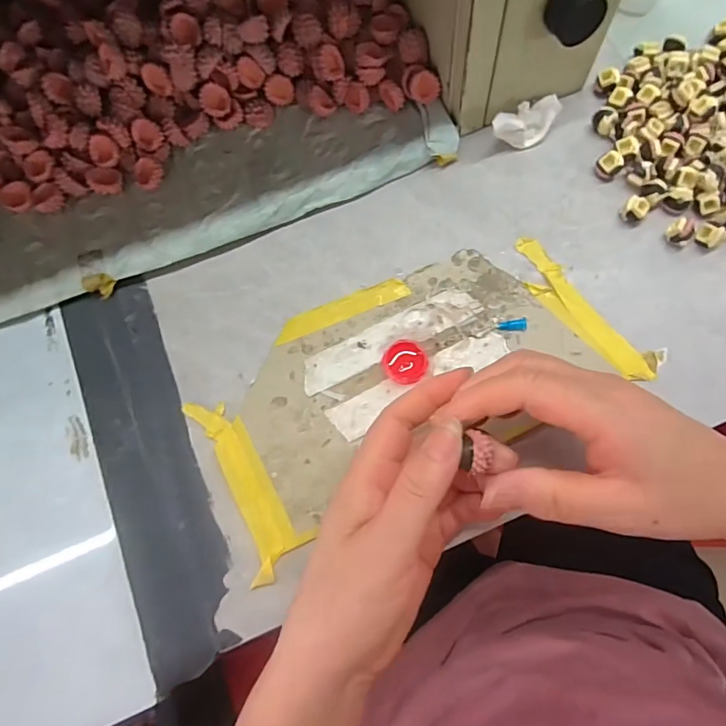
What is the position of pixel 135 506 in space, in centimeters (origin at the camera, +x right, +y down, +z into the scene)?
(-13.2, 8.4, 29.1)

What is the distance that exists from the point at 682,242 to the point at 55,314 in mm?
414

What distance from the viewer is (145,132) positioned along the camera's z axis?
32.5cm

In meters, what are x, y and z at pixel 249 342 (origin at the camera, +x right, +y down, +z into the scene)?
(-0.072, -0.013, 0.313)

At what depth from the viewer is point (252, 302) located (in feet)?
1.049

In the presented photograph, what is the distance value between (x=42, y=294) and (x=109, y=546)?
0.540ft

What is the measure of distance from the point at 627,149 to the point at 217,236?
0.281 m

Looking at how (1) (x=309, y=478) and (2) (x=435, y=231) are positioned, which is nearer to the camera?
(1) (x=309, y=478)

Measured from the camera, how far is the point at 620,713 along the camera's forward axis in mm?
241

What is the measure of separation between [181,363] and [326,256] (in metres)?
0.117

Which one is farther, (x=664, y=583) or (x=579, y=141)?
(x=664, y=583)

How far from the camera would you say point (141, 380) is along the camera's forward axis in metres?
0.312

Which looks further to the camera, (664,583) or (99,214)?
(664,583)

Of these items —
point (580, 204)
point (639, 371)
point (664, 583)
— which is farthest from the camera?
point (664, 583)

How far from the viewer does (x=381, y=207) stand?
0.325 meters

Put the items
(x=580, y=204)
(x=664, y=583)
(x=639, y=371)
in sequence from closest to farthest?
(x=639, y=371)
(x=580, y=204)
(x=664, y=583)

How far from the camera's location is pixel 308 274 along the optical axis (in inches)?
12.67

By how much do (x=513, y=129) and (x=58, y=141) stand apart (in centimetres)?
29.5

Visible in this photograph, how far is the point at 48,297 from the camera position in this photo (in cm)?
32.1

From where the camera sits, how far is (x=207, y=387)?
30.6 cm

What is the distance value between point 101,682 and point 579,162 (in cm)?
43.0

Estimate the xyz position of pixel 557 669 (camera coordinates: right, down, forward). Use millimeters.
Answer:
(123, 194, 287)

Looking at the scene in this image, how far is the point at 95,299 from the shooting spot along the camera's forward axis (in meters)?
0.330
